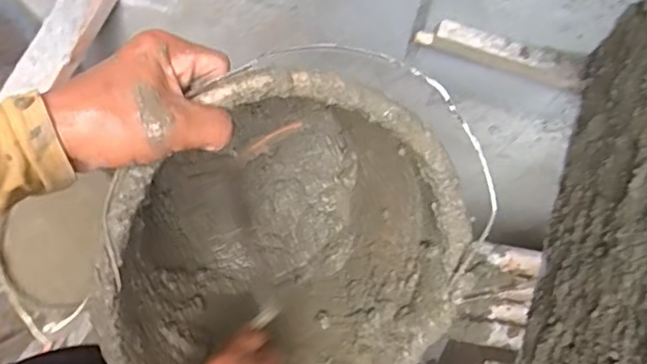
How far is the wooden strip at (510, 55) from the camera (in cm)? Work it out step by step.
Endpoints: (417, 31), (580, 73)
True size ≈ 32.0 cm
Apparent size = √((580 − 417)² + (73 − 31)²) = 168 px
Focal length ≈ 600 px
Distance = focal length × true size ÷ apparent size = 600 × 32.0 ÷ 168 = 114.3 cm
